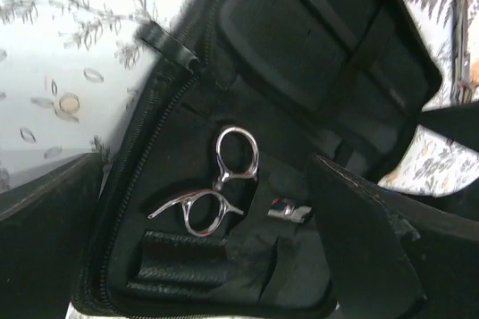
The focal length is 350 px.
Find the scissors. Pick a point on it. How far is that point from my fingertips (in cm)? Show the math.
Where the fingertips would meet: pixel (204, 162), depth ≈ 14.9 cm
Scissors: pixel (188, 199), depth ≈ 17.0 cm
Forward = object depth - fingertip depth = 17.0 - 14.9 = 2.1 cm
Right of the fingertips ≈ -0.8 cm
Down from the fingertips ≈ 2.0 cm
Distance = √(forward² + right² + down²) = √(2.1² + (-0.8)² + 2.0²) = 3.0 cm
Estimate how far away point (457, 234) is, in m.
0.066
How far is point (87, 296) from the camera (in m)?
0.160
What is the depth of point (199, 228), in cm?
18.5
